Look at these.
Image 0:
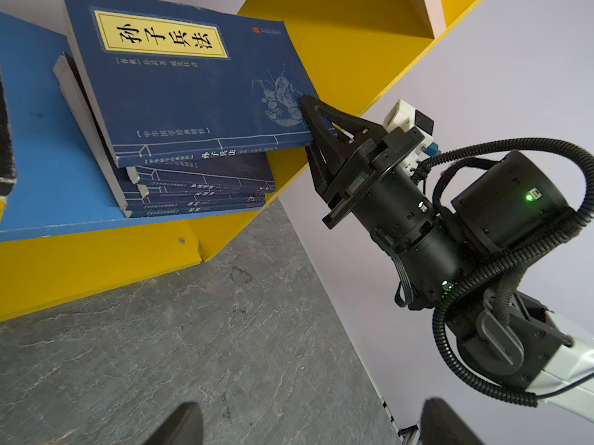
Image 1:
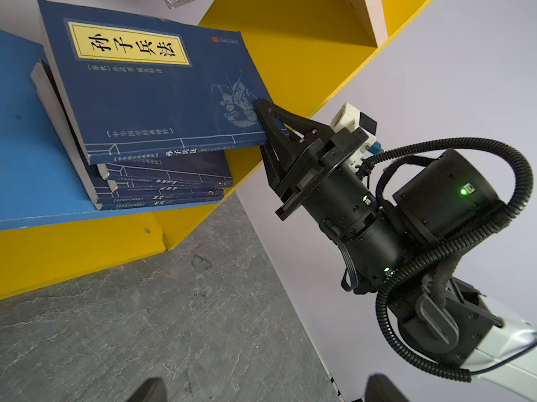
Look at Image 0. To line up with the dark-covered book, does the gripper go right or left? left
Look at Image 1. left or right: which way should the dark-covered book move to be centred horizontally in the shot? right
